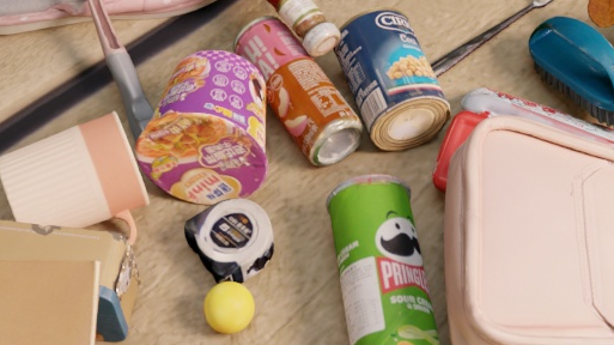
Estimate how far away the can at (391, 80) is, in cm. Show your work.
Edges: (360, 14), (420, 145)
Actual span ≈ 12.9 cm
Span in pixels = √((420 - 360)² + (145 - 14)²) = 144 px
Focal length ≈ 1100 px
Distance = focal length · actual span / span in pixels = 1100 · 12.9 / 144 = 98.5 cm
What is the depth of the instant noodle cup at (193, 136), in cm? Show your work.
Edges: (204, 50), (204, 205)
Actual span ≈ 13.3 cm
Span in pixels = 205 - 50 = 155 px
Distance = focal length · actual span / span in pixels = 1100 · 13.3 / 155 = 94.4 cm
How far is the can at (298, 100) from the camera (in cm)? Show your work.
Edges: (247, 24), (347, 156)
Actual span ≈ 14.9 cm
Span in pixels = √((347 - 247)² + (156 - 24)²) = 166 px
Distance = focal length · actual span / span in pixels = 1100 · 14.9 / 166 = 98.7 cm
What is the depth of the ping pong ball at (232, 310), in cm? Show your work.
Edges: (228, 280), (228, 334)
Actual span ≈ 4.2 cm
Span in pixels = 334 - 280 = 54 px
Distance = focal length · actual span / span in pixels = 1100 · 4.2 / 54 = 85.6 cm
